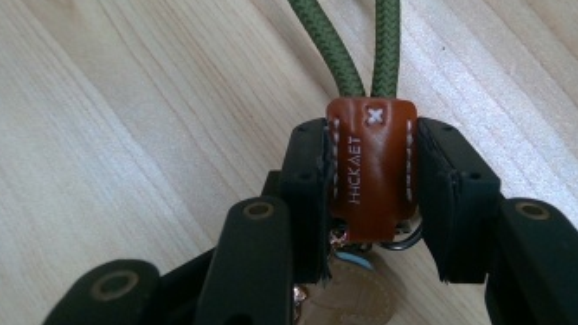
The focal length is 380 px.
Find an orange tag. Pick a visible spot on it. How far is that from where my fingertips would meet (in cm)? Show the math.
Where the fingertips would meet: at (370, 149), depth: about 11.2 cm
Orange tag: at (372, 123), depth: about 8.3 cm
Ahead = object depth - fingertip depth = 8.3 - 11.2 = -2.9 cm
Right of the fingertips: about -0.2 cm
Down from the fingertips: about -0.7 cm
Straight-line distance = sqrt(ahead^2 + right^2 + down^2) = sqrt((-2.9)^2 + (-0.2)^2 + (-0.7)^2) = 3.0 cm
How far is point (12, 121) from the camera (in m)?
0.144
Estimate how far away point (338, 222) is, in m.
0.085
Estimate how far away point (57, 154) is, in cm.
14.2
